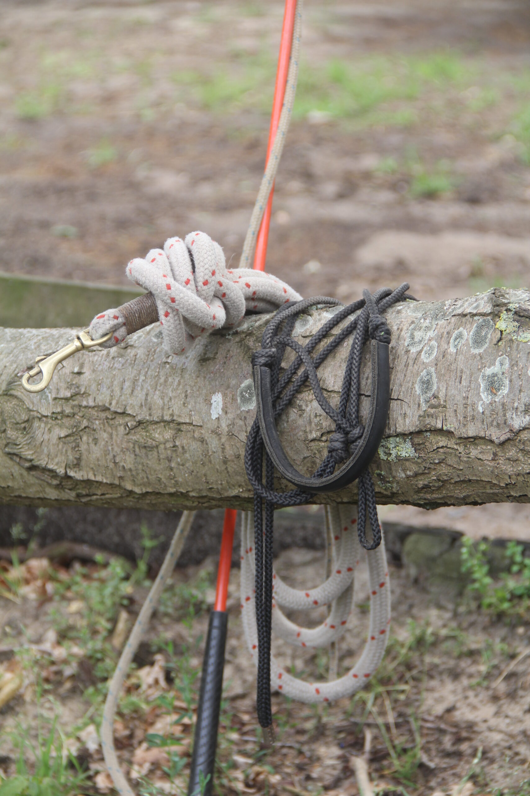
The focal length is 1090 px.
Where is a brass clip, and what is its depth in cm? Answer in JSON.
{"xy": [57, 358], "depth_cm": 98.6}
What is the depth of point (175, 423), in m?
1.10
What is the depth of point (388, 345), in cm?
100.3
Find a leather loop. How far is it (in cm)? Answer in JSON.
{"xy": [360, 448], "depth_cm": 97.4}
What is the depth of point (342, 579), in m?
1.25
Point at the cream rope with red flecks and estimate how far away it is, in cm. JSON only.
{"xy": [195, 292], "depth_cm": 101.4}
